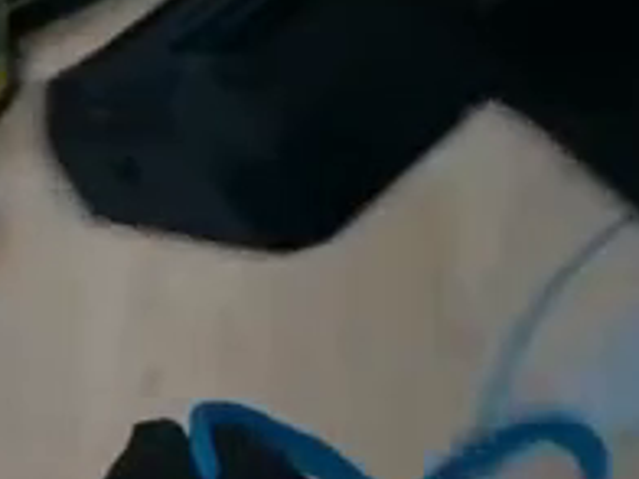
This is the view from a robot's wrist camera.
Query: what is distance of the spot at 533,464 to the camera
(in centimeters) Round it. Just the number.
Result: 37
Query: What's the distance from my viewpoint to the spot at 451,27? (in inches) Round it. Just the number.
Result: 4
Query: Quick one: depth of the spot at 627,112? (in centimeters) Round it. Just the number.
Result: 17
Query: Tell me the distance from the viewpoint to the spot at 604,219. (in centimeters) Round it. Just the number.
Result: 41
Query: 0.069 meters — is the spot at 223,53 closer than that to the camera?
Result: nope
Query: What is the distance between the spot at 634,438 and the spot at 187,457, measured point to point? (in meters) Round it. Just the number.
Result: 0.29
